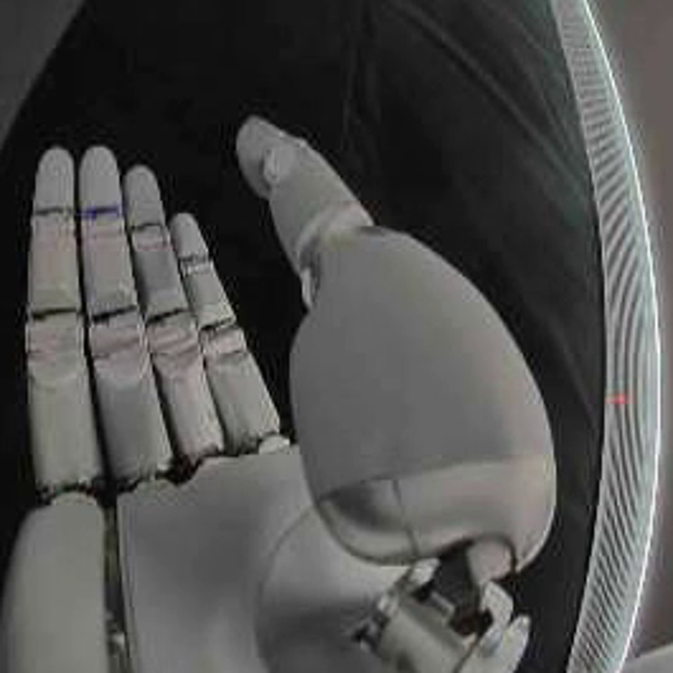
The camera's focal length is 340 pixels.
(1) Would the surface at column 326, row 148 be more than 400 mm from the camera in this shot?
Solution: yes
(2) How far off is the surface at column 562, row 303 from the surface at column 448, row 206 (millimeters)?
Solution: 675 mm
(3) need distance the surface at column 554, row 316 to the surface at column 511, row 194
Measure in millimeters.
Solution: 387 mm
(4) Would you say the surface at column 554, row 316 sits under 1800 mm away from the camera?
Solution: yes
(5) I wonder if the surface at column 511, row 194 is further away from the camera than the surface at column 36, row 11.
Solution: yes
